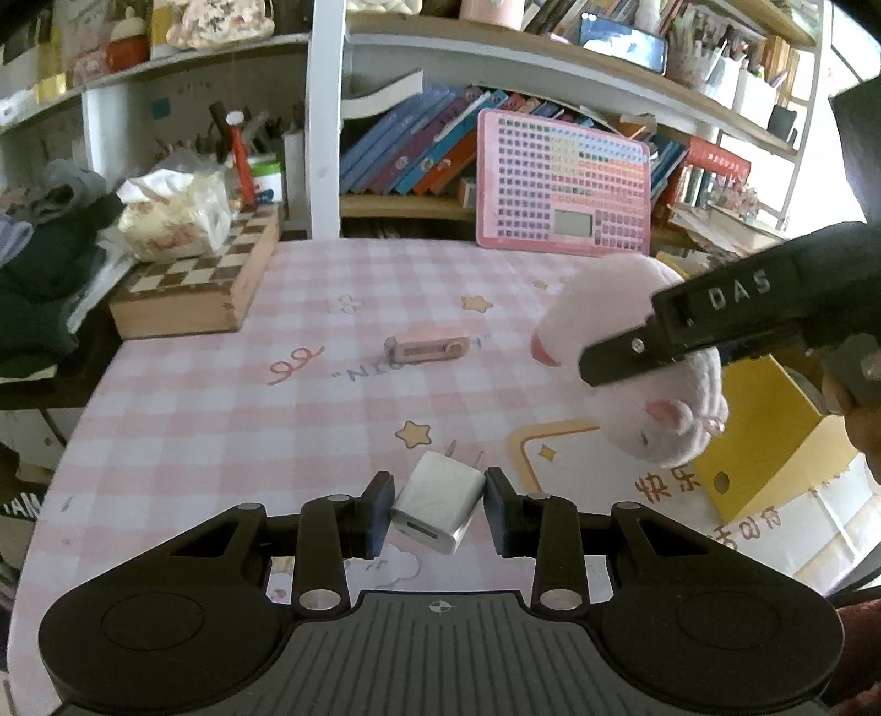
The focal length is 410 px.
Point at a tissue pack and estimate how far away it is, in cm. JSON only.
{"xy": [171, 215], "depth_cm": 33.4}
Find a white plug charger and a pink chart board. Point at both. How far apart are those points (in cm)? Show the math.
White plug charger: pixel (439, 500), depth: about 13.3 cm
Pink chart board: pixel (562, 185), depth: about 56.3 cm
Difference in the image plane: about 38.7 cm
Depth difference = 56.3 - 13.3 = 43.0 cm
Distance = sqrt(difference in the image plane^2 + depth difference^2) = sqrt(38.7^2 + 43.0^2) = 57.9 cm
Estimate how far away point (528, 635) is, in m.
0.052
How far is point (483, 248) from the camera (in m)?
0.570
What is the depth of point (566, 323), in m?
0.191
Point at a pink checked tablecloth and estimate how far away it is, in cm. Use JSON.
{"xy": [232, 419], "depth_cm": 28.3}
